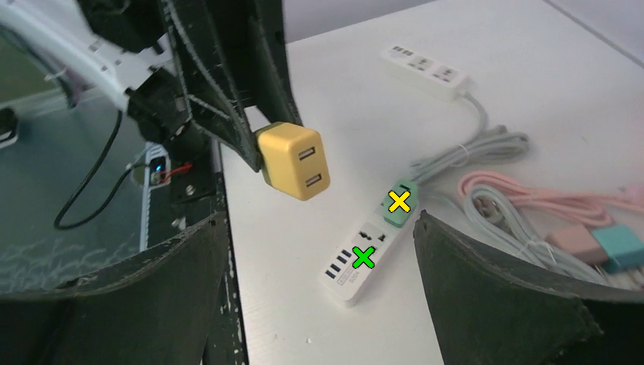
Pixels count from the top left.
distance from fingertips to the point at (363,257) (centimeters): 24.8
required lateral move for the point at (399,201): right
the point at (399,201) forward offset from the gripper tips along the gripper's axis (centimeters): 13.6
